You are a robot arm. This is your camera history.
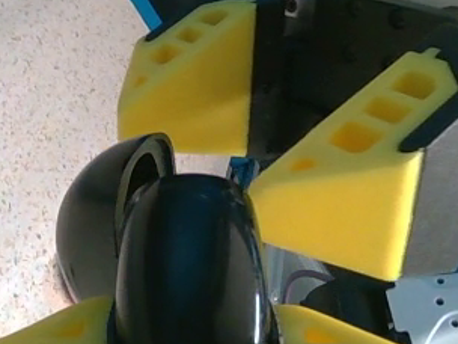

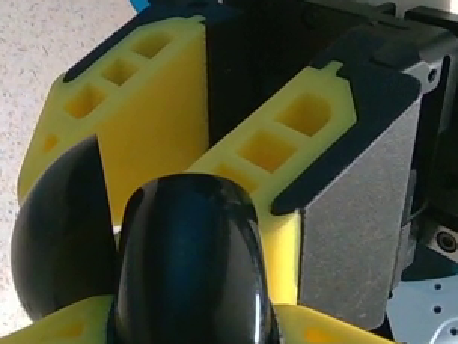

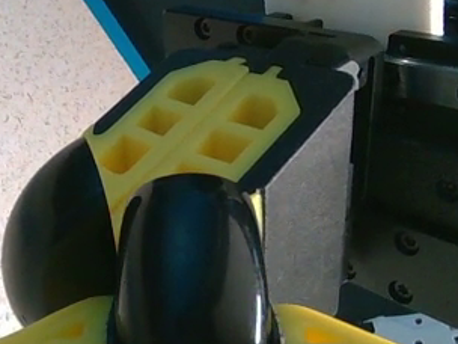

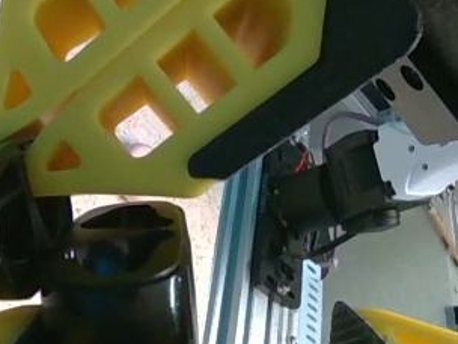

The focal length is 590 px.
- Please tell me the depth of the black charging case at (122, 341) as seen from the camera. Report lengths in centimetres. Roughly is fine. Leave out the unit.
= 8
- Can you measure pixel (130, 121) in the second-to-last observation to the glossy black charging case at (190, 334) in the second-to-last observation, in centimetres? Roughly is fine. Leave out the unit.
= 7
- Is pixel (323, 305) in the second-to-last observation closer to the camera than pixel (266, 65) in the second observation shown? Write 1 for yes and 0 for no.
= 1
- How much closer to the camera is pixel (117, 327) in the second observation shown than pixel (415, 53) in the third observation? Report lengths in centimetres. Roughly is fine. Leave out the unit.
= 7
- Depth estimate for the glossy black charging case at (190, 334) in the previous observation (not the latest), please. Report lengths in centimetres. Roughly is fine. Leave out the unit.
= 7
